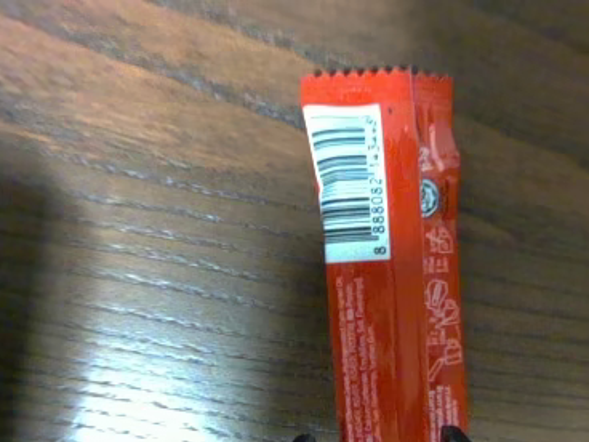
Query: Could you tell me how long the barcode is in the real world? A rough figure will do. Reply in plain English.
Result: About 0.03 m, I think.
Query: Work out how far the barcode is from the camera's viewpoint. A rough figure will do. Reply in plain English.
Result: It's roughly 0.11 m from the lens.
